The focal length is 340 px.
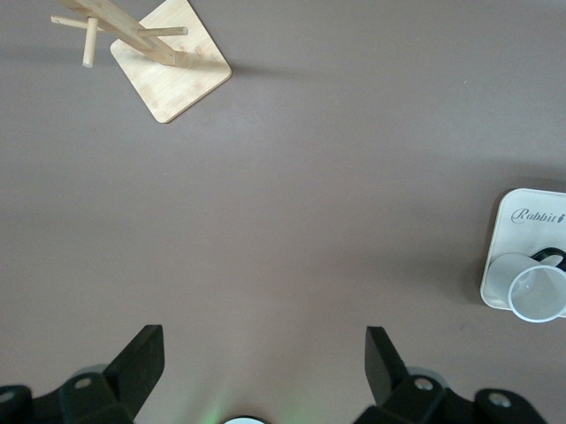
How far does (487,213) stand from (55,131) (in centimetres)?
80.4

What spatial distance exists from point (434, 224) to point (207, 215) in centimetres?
41.5

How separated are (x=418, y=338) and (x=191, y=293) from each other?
0.446 meters

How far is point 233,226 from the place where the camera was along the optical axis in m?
0.640

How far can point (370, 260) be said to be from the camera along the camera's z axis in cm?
63.2

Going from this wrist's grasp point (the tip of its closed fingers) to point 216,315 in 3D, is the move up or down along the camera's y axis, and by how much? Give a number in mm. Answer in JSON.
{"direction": "down", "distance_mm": 135}

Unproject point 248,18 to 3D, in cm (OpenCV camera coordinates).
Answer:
(-6.2, -33.4, 57.6)

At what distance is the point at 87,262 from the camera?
0.674 metres

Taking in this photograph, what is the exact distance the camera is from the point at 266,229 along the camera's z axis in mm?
637

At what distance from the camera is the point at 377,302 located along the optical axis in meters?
0.644

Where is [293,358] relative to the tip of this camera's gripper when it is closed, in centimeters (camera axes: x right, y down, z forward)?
(2.5, 22.0, 51.2)

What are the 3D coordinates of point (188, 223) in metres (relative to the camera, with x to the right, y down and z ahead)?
(-0.183, 0.014, 0.646)

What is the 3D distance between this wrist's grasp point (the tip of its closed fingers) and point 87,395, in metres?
0.080

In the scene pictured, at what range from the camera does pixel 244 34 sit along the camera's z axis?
1.907ft

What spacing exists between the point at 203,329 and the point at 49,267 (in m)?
0.334

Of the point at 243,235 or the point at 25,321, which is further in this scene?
the point at 25,321

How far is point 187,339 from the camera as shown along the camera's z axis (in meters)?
0.687

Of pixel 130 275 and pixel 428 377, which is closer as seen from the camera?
pixel 428 377

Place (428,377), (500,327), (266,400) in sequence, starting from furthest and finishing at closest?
(266,400) > (500,327) > (428,377)

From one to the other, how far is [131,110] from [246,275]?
368 millimetres

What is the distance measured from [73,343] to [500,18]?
0.995 metres

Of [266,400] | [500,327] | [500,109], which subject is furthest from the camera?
[266,400]

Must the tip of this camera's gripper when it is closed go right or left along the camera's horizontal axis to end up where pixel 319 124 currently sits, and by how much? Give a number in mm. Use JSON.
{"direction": "right", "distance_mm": 69}

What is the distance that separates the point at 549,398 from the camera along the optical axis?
652 mm

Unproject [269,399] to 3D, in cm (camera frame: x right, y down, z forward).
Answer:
(-3.4, 37.7, 69.7)

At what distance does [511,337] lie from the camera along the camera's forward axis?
2.091 ft
